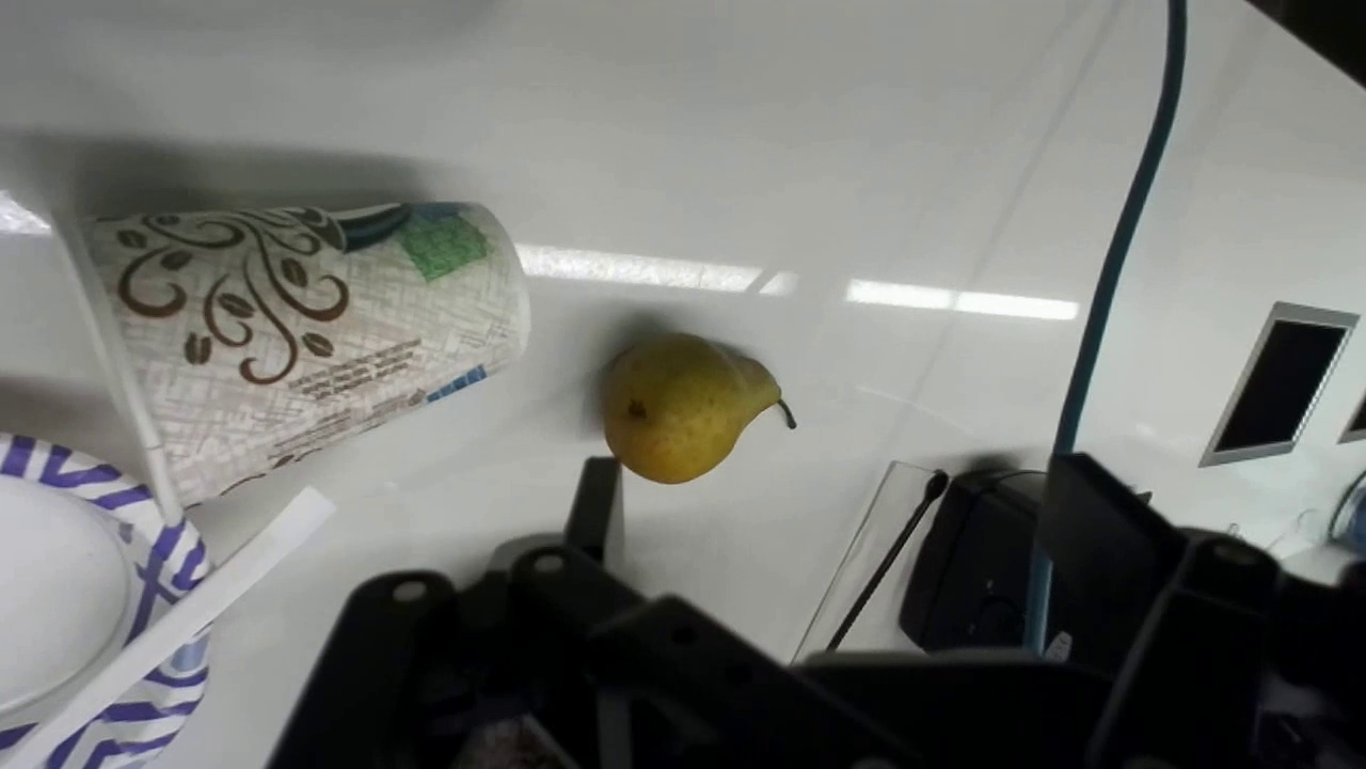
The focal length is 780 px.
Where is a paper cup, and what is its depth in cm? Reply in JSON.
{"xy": [291, 322], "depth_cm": 21.0}
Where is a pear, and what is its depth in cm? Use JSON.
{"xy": [689, 391], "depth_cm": 32.8}
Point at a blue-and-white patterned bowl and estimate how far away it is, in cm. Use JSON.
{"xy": [140, 722], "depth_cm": 27.1}
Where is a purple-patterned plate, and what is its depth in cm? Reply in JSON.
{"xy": [107, 562], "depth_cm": 27.3}
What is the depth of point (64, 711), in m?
0.250
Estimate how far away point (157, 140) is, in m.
0.238
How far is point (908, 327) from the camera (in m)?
0.479
